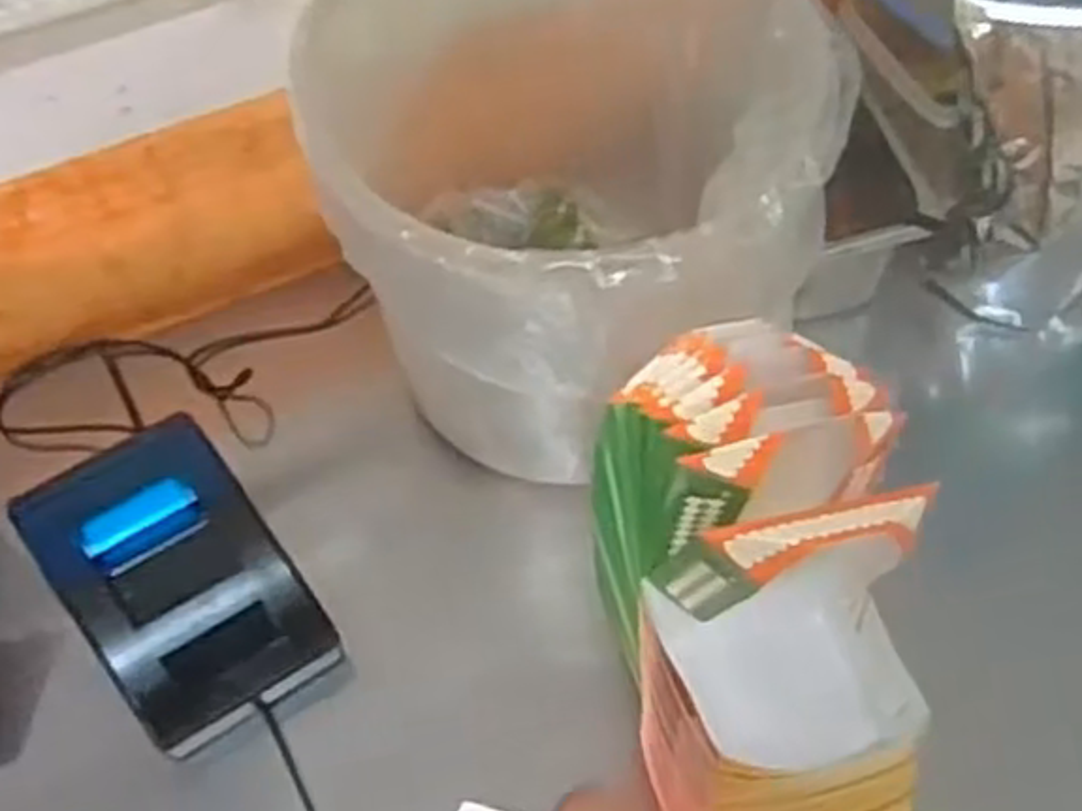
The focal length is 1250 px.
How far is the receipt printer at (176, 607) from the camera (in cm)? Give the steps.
Edges: (105, 450), (276, 703)
Physical span ≈ 17.0 cm
Span in pixels = √((276 - 105)² + (703 - 450)²) = 305 px
Distance = focal length · physical span / span in pixels = 1250 · 17.0 / 305 = 69.7 cm
